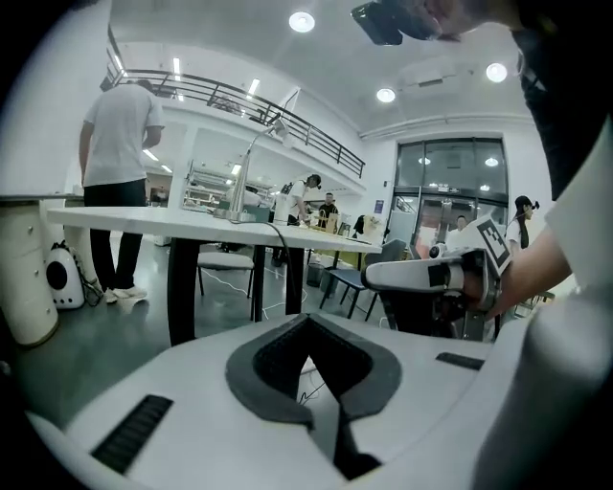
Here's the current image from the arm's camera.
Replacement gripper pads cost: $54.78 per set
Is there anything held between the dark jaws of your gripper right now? No, I can't see any object held between the jaws.
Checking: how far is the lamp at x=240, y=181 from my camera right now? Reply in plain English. 0.45 m or so.
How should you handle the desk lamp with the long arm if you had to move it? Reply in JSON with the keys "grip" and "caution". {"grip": "hold it firmly by the base or lower stem", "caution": "move slowly, keep it upright and don't pull on its cable"}
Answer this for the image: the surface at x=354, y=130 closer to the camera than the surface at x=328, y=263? No
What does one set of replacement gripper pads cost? One set of replacement gripper pads costs $54.78.
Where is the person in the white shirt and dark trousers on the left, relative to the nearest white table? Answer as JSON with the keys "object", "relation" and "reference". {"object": "person in white shirt and dark trousers", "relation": "next to", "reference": "white table"}
